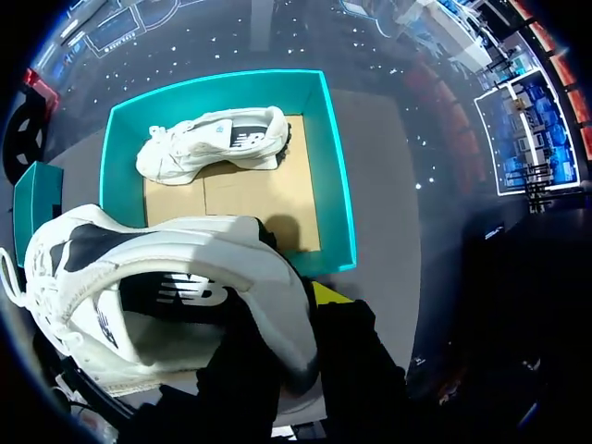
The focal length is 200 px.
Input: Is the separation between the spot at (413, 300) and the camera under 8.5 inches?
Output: no
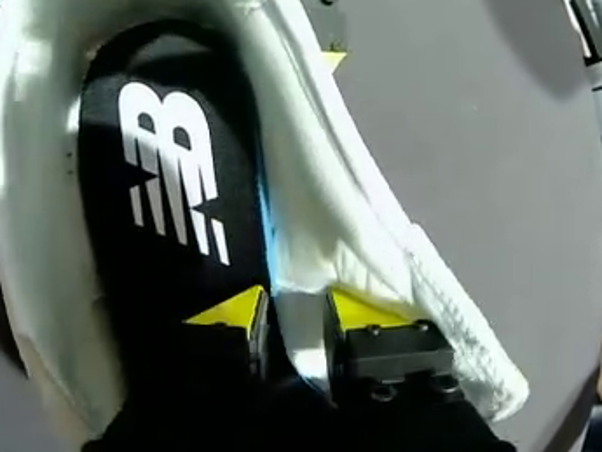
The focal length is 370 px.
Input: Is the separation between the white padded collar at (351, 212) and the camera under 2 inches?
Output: no
